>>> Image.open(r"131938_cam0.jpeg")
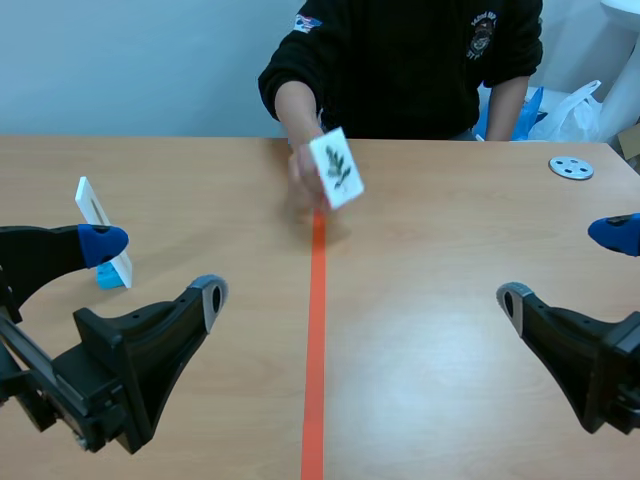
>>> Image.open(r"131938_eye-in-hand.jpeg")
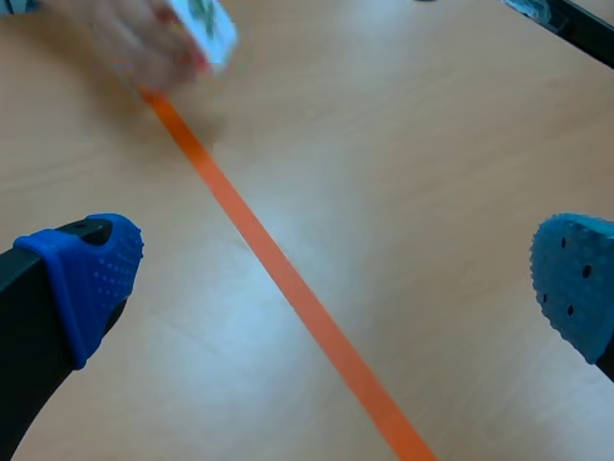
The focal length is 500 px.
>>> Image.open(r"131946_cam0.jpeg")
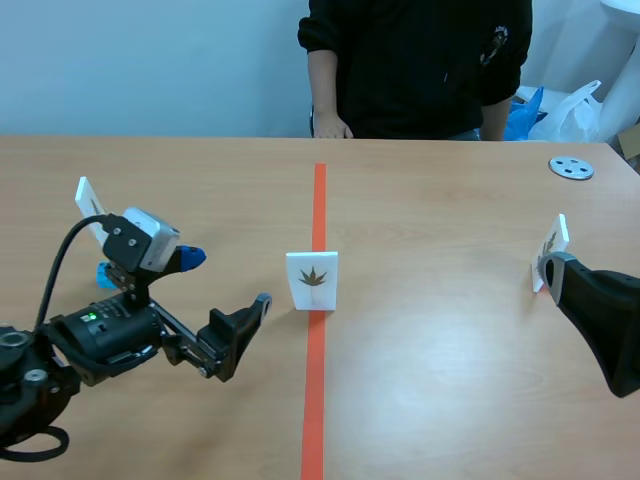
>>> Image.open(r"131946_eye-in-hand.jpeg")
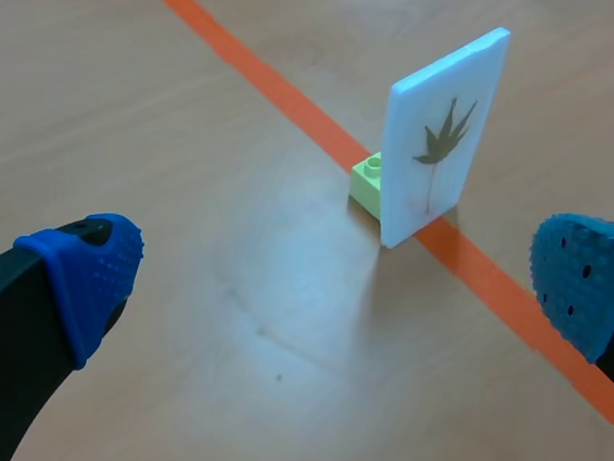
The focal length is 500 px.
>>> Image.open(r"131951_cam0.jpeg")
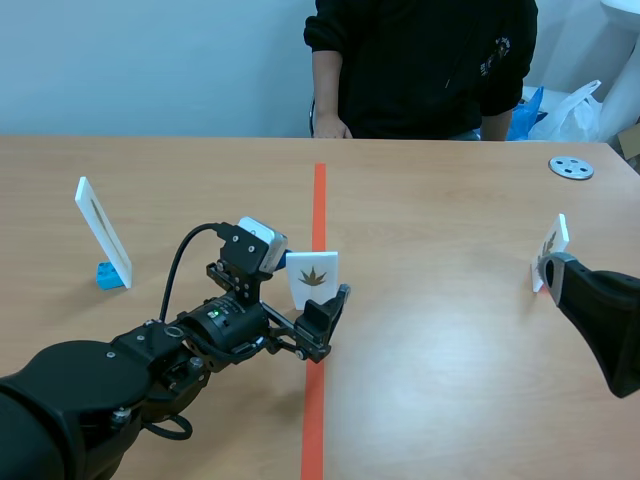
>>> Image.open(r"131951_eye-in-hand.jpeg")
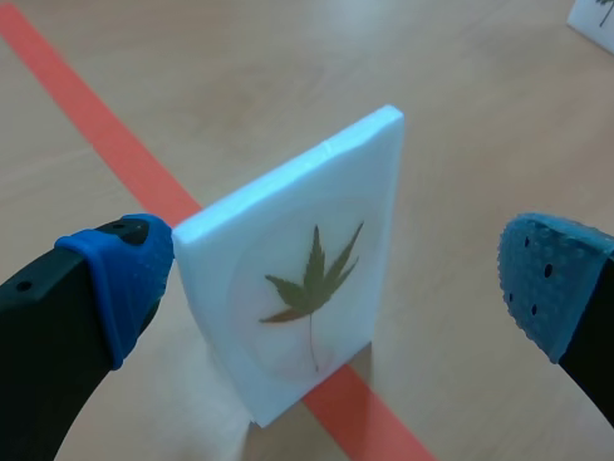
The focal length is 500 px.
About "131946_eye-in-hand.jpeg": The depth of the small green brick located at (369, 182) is 22.5 cm.
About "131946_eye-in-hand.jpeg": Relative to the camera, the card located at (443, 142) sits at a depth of 19.5 cm.
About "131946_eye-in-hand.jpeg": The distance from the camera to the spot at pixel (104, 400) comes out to 18.3 cm.
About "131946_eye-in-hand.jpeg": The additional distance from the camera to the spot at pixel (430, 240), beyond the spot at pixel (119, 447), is 5.3 cm.
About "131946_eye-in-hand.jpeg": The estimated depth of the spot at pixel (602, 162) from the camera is 25.8 cm.
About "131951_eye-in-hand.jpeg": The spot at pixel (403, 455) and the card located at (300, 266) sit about 7.3 cm from each other.
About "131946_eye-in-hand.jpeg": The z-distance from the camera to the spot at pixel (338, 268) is 21.8 cm.
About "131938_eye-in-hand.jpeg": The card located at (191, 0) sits 37.3 cm from the camera.
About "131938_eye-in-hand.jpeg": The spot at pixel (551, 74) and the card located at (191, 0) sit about 46.6 cm from each other.
